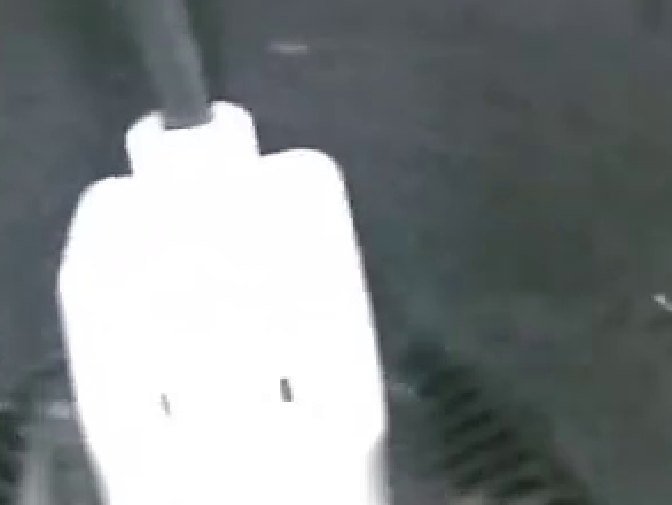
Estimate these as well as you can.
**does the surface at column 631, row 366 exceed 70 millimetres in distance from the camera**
yes

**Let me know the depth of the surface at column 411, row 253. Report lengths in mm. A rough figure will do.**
about 122 millimetres

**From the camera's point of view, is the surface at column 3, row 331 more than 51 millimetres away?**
yes

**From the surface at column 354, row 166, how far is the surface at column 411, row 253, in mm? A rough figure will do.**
about 13 millimetres

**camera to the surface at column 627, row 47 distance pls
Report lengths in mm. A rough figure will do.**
about 112 millimetres

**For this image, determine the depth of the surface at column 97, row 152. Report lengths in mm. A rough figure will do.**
about 111 millimetres

